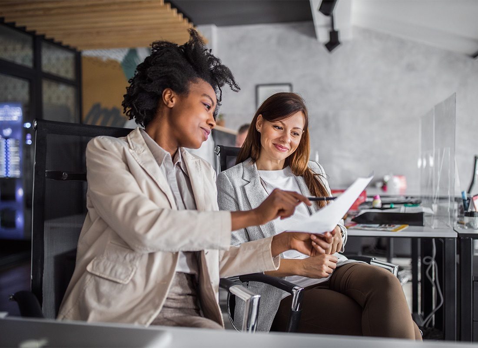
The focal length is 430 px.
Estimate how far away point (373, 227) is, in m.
2.24
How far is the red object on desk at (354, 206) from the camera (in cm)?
325.4
